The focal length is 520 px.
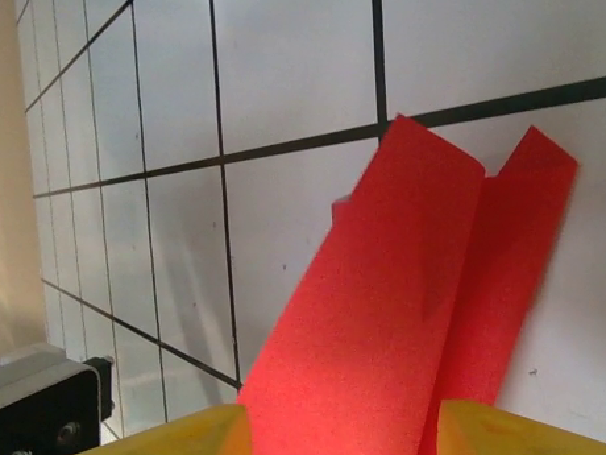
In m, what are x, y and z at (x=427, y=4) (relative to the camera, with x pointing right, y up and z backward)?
(0.031, 0.055, -0.128)

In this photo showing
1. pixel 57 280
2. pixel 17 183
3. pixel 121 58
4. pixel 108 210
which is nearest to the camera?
pixel 121 58

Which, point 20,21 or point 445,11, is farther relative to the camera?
point 20,21

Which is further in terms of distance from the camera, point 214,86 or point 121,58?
point 121,58

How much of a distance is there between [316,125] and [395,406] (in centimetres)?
9.4

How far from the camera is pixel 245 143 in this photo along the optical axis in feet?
0.69

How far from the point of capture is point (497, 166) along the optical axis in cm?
11.6

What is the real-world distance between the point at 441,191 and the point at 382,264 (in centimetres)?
2.0

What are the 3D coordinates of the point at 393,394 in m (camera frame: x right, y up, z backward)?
(0.019, -0.035, -0.109)

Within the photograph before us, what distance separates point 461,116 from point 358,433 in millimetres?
76

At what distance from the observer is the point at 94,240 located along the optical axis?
418 mm

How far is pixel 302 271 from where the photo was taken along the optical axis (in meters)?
0.18

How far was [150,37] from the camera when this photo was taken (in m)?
0.28

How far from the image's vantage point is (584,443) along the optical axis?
6.9cm

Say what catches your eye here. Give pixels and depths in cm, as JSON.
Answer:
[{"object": "red strip", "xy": [397, 311], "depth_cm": 10.8}]

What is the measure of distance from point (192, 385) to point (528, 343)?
0.675 ft

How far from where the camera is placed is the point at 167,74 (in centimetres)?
26.8

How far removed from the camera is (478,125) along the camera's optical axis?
0.12m
